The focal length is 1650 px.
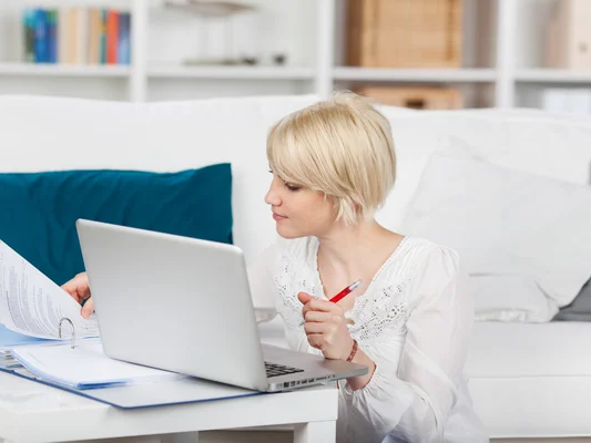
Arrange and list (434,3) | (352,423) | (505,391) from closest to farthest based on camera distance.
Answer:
1. (352,423)
2. (505,391)
3. (434,3)

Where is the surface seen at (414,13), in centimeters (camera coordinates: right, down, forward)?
(44, -77, 609)

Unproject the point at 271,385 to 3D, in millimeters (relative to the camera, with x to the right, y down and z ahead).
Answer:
(-24, 165, 1655)

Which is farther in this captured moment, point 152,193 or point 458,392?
point 152,193

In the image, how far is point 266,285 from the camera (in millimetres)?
2682

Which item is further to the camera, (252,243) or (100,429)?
(252,243)

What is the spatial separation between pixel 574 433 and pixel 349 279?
72 cm

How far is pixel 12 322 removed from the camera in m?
2.01

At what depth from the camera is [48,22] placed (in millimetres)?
6178

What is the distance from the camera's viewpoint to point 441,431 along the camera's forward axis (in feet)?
6.86

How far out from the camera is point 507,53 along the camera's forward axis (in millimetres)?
6207

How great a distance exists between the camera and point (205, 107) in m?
3.77

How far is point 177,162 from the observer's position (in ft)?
11.7

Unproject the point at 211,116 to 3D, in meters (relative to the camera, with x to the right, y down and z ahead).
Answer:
(-0.19, -0.24, 3.72)

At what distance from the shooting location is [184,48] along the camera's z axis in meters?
6.61

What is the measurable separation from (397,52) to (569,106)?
0.68 m

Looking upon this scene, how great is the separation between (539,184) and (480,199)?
0.14m

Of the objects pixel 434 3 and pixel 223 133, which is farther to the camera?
pixel 434 3

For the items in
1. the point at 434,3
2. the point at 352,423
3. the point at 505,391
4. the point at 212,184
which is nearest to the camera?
the point at 352,423

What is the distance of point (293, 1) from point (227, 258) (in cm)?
513

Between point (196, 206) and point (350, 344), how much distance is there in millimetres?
1454

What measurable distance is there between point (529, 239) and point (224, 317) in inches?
71.6

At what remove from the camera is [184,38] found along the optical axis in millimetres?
6606
